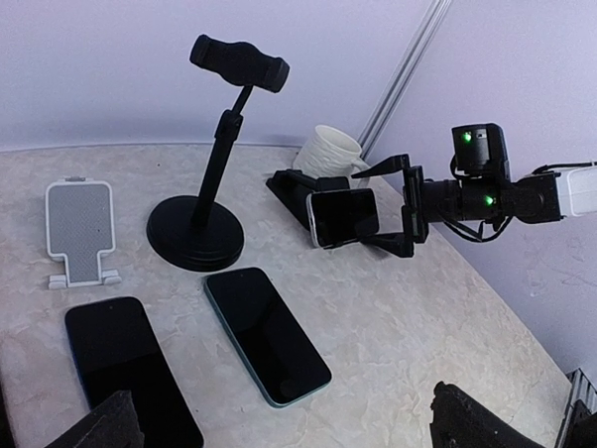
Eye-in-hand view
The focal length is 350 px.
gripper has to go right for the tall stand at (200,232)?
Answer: no
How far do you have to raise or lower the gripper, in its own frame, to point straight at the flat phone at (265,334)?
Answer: down by 135 mm
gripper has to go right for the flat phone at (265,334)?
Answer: no
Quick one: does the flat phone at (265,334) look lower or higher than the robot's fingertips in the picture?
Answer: higher
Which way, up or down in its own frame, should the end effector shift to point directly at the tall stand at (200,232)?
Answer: down
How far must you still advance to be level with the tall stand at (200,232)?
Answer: around 281 mm
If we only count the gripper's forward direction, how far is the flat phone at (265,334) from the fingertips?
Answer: around 186 mm
